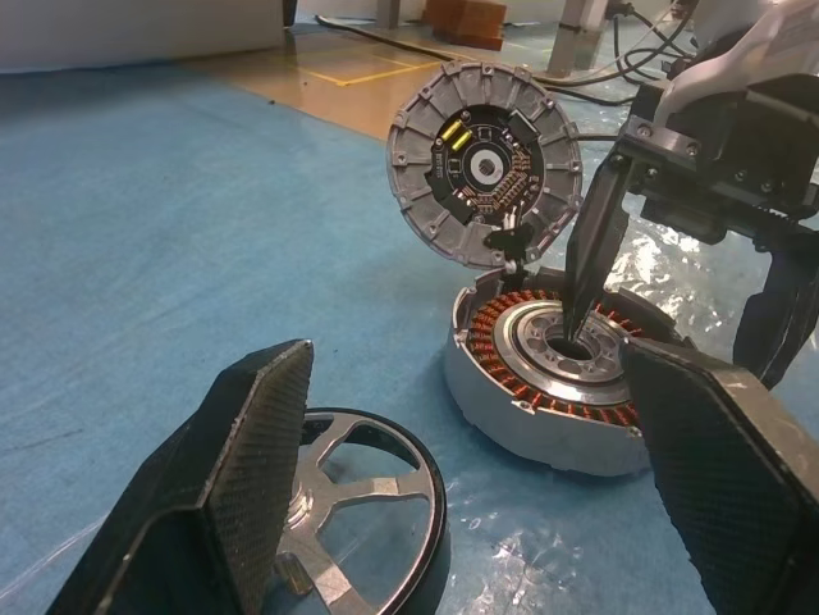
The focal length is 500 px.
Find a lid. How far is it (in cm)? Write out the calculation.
Location: (481, 146)
Edges: (414, 97), (558, 234)
Size in the image = sqrt((558 - 414)^2 + (234 - 97)^2) = 199 px
True size ≈ 9.0 cm
Distance = focal length * true size / size in the image = 500 * 9.0 / 199 = 22.6 cm
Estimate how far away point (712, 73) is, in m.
0.175
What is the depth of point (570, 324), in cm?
19.6
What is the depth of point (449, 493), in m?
0.165
